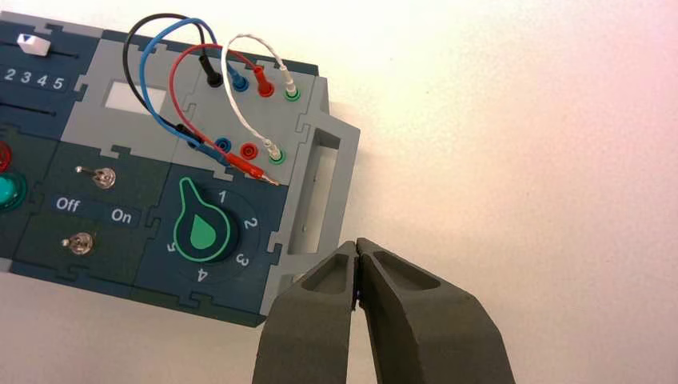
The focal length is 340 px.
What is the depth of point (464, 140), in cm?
36.6
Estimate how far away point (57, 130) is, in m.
0.284
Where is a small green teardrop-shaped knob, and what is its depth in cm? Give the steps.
Pixel: (205, 232)
Edge pixels: (176, 246), (214, 206)
Size in the image = √((214 - 176)² + (246 - 206)²) = 55 px
Actual size ≈ 3.8 cm
Depth = focal length · actual size / size in the image = 340 · 3.8 / 55 = 23.5 cm
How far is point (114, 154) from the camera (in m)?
0.279
